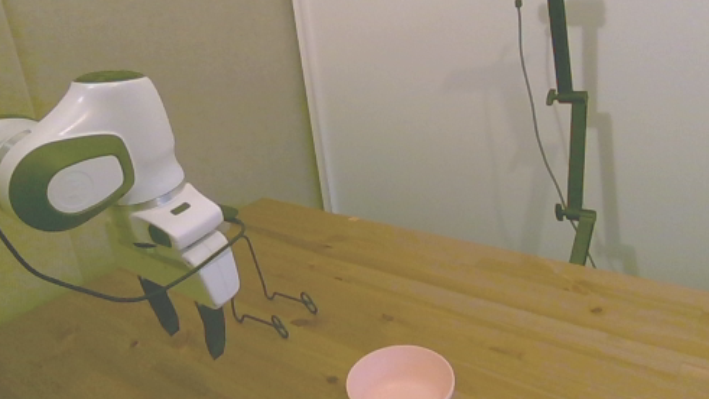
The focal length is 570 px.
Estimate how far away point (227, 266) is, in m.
0.603
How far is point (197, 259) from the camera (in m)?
0.578
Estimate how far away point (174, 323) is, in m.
0.726
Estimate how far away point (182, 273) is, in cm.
61.7
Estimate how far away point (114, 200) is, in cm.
54.4
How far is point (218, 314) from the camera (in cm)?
65.5
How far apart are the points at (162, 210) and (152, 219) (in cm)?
1.4
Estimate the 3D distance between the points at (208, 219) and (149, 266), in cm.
12.8
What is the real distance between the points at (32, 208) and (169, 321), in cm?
28.5
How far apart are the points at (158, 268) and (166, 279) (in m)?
0.017
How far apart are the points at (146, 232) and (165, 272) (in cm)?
7.4
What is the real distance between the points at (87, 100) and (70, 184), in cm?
8.5
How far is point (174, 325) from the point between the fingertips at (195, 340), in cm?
4.1
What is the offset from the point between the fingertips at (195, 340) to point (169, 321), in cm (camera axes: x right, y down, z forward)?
-3.7, -1.8, 1.5
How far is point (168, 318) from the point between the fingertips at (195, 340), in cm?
4.6
